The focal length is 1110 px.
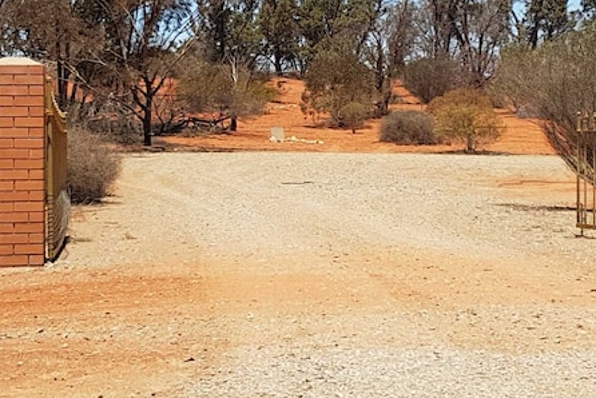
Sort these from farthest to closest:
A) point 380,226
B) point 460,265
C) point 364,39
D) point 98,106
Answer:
point 364,39 → point 98,106 → point 380,226 → point 460,265

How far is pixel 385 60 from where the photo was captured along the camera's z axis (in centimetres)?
6719

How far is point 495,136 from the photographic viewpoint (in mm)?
45245

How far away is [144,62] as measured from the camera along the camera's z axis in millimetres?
47771

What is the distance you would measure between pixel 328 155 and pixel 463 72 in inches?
1109

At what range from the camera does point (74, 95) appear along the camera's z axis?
4634 cm

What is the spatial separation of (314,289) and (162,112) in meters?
45.2

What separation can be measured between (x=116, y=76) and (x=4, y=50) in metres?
4.75

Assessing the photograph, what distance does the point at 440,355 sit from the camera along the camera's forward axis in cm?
861

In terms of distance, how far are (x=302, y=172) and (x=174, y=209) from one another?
10.4 meters

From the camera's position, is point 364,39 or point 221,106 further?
point 364,39

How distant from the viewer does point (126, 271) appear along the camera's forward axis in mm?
13470

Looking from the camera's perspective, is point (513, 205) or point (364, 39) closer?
point (513, 205)

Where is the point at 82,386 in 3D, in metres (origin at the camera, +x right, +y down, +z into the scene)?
(-1.52, 1.33, 7.94)

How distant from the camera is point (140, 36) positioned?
47.7 metres

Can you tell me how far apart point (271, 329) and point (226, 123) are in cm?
4996

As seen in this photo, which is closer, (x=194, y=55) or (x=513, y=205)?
(x=513, y=205)

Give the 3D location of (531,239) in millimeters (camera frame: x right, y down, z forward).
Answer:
(3453, 603, 16432)

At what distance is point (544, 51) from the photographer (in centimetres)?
2326

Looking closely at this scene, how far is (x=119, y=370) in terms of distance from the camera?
331 inches

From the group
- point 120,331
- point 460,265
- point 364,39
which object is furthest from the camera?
point 364,39

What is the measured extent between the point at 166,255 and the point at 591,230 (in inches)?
278

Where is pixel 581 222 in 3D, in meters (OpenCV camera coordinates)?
(4.36, 0.36, 17.01)
